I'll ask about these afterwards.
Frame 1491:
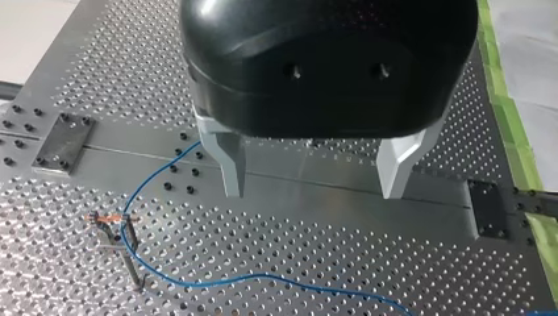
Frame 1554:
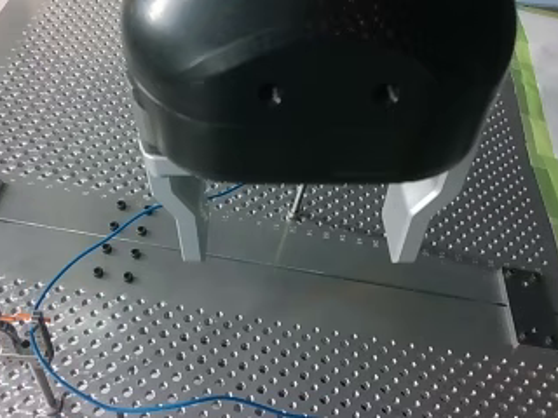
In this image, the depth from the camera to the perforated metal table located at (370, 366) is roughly 526 millimeters.
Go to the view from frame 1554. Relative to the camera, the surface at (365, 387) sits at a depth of 511 millimeters.
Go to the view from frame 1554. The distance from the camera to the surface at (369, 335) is 547 millimeters.
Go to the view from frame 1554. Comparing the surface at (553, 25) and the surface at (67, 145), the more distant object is the surface at (553, 25).
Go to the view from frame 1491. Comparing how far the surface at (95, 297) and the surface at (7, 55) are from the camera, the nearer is the surface at (95, 297).
